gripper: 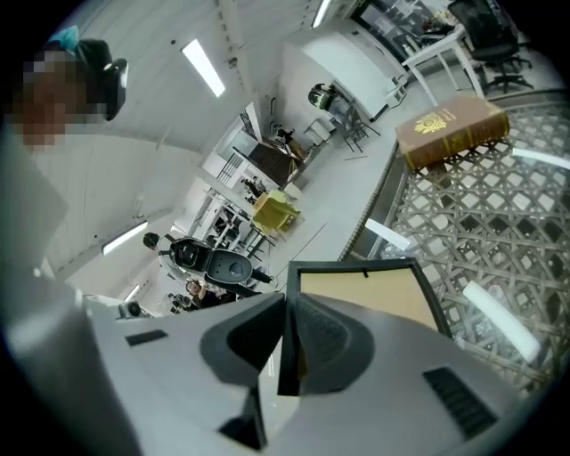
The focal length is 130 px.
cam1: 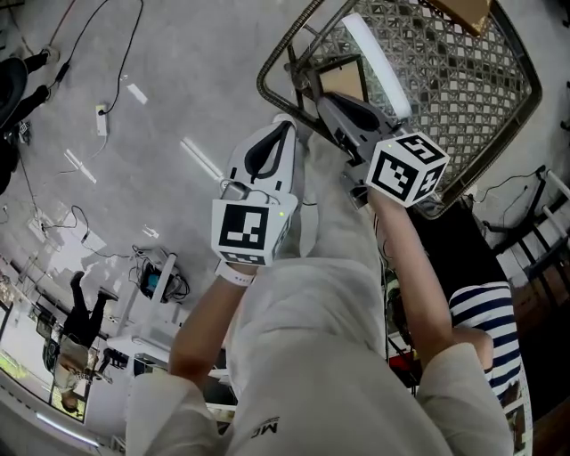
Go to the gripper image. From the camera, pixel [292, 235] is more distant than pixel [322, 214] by 38 cm.
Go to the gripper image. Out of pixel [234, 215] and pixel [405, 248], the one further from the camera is pixel [234, 215].
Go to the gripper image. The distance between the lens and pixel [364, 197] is 130 cm.
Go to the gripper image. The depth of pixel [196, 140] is 242 cm.
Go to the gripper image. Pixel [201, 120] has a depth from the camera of 202 cm.
